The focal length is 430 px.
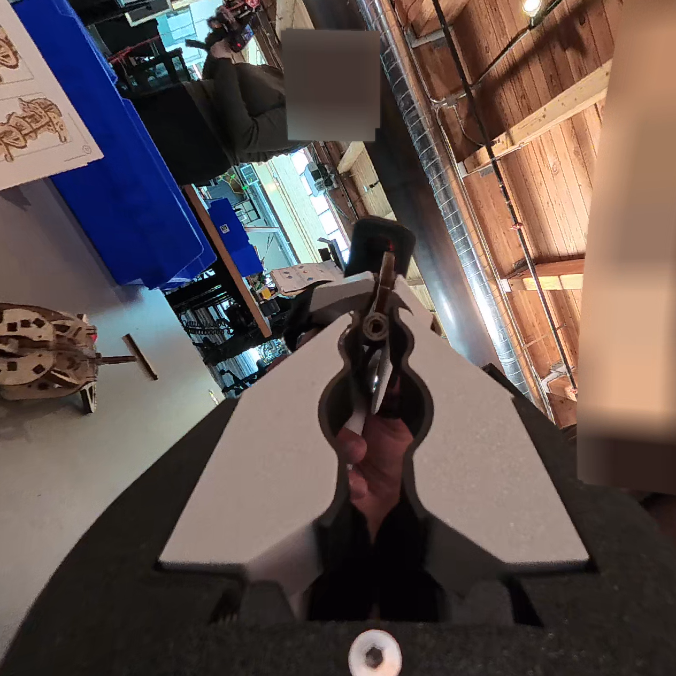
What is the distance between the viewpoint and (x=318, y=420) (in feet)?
0.296

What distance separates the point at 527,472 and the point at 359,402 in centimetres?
16.9

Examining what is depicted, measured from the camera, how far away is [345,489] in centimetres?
7.4

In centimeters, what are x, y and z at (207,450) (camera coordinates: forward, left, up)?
(8.5, 2.4, -2.2)

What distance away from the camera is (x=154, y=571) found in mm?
64

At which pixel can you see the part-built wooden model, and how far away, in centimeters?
[23,349], 20.5 centimeters

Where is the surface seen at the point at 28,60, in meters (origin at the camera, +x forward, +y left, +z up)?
(0.364, 0.230, 0.207)

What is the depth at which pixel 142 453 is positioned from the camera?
1.107 ft

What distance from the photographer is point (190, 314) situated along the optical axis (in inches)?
173.05

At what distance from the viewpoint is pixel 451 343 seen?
4.738 metres

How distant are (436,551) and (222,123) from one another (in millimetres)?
1893

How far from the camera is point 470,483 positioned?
7.3cm

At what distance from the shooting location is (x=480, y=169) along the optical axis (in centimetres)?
427.0

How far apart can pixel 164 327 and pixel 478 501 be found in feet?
2.005

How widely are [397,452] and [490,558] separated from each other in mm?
203
